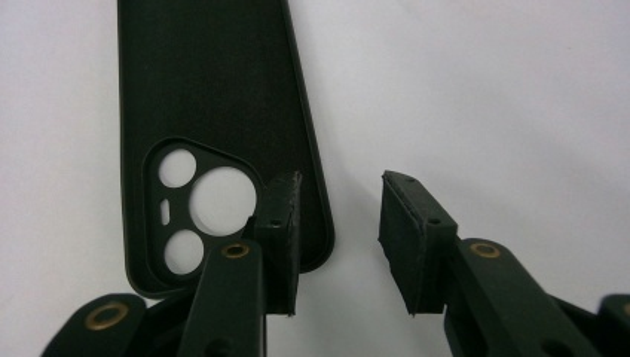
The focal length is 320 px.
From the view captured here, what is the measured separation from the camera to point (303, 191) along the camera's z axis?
0.442 feet

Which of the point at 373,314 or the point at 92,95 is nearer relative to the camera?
the point at 373,314

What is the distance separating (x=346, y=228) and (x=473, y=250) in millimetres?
66

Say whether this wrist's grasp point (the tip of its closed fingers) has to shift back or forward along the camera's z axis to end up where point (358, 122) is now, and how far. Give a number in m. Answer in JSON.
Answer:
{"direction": "forward", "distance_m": 0.029}

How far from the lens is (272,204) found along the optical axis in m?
0.083

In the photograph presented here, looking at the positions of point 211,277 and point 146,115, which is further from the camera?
point 146,115

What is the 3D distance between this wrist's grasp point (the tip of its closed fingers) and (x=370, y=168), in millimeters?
31

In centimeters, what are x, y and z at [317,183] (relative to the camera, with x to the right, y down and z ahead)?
(0.1, 0.2, 13.4)

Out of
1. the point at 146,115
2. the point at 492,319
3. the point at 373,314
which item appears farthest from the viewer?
the point at 146,115

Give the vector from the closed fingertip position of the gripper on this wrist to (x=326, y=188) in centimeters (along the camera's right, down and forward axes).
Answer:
(-0.4, -0.5, 2.2)

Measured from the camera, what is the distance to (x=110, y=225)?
0.141 metres

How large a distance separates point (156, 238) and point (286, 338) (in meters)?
0.068

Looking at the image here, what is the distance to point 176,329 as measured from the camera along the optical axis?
0.210 feet

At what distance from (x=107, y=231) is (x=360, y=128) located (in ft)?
0.392

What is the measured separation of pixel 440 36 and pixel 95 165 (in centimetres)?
16.9

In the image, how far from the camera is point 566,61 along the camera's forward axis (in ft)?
0.452

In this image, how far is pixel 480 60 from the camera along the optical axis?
5.58 inches

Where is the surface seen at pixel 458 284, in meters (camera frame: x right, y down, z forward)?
(0.031, 0.022, 0.068)

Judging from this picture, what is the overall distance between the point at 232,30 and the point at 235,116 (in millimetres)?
44

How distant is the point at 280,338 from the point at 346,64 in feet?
0.393

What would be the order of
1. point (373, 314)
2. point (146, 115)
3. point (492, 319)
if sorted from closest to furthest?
point (492, 319)
point (373, 314)
point (146, 115)

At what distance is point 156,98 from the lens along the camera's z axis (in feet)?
0.492

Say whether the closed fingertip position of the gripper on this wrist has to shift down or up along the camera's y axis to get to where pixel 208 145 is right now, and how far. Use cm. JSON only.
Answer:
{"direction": "up", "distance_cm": 2.3}

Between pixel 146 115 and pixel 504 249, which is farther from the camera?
pixel 146 115

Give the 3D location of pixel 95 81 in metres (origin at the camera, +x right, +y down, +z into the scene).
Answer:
(-0.108, -0.049, 0.158)

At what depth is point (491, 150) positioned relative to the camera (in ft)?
0.436

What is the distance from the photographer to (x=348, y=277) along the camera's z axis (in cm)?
12.8
